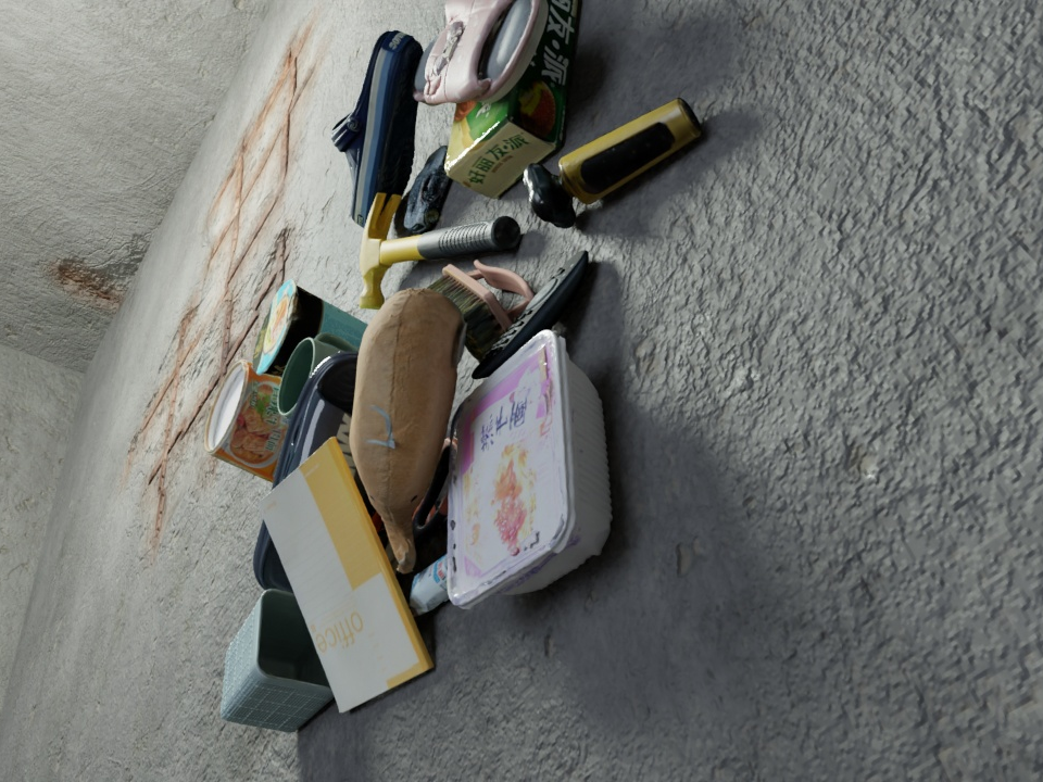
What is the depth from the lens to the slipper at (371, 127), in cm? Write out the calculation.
Opposite edges: (382, 33), (365, 224)
Actual size across the line of sight ~ 21.7 cm
Size in the image = sqrt((382 - 365)**2 + (224 - 33)**2) = 192 px
Focal length ~ 1000 px
Depth = focal length * actual size / size in the image = 1000 * 21.7 / 192 = 113.0 cm
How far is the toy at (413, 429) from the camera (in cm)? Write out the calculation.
Opposite edges: (440, 292), (399, 573)
Actual size across the line of sight ~ 21.9 cm
Size in the image = sqrt((440 - 399)**2 + (573 - 292)**2) = 284 px
Depth = focal length * actual size / size in the image = 1000 * 21.9 / 284 = 77.1 cm
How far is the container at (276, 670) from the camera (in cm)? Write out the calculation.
Opposite edges: (276, 591), (276, 730)
Actual size across the line of sight ~ 13.2 cm
Size in the image = 730 - 591 = 139 px
Depth = focal length * actual size / size in the image = 1000 * 13.2 / 139 = 95.0 cm
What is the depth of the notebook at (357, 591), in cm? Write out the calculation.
Opposite edges: (295, 469), (389, 691)
Actual size across the line of sight ~ 20.6 cm
Size in the image = sqrt((389 - 295)**2 + (691 - 469)**2) = 241 px
Depth = focal length * actual size / size in the image = 1000 * 20.6 / 241 = 85.5 cm
